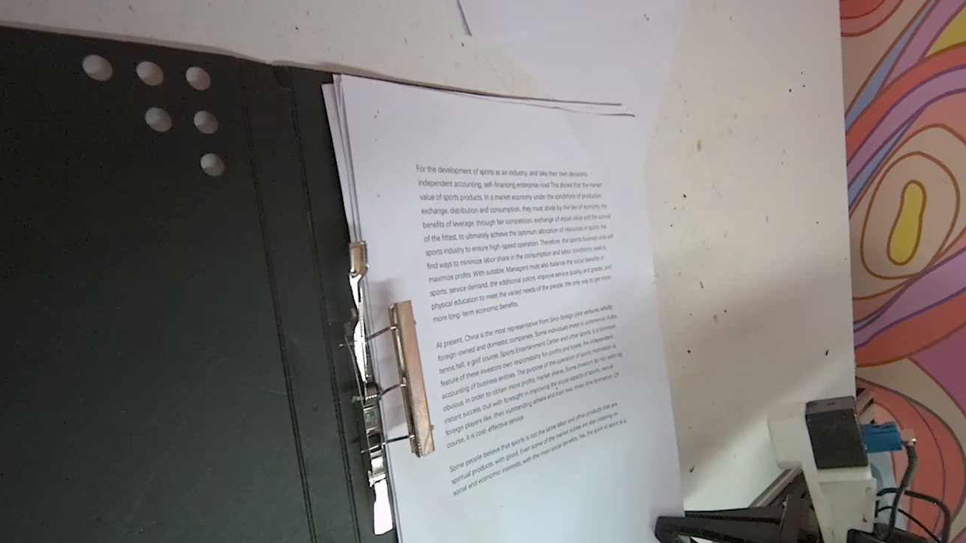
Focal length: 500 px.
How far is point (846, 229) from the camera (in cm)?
60.6
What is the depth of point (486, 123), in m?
0.28
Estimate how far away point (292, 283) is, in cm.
21.8
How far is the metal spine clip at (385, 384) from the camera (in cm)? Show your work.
True span ≈ 3.3 cm
Edge pixels: (357, 389), (423, 379)
Span in pixels = √((423 - 357)² + (389 - 379)²) = 67 px
Depth = focal length · true span / span in pixels = 500 · 3.3 / 67 = 24.6 cm
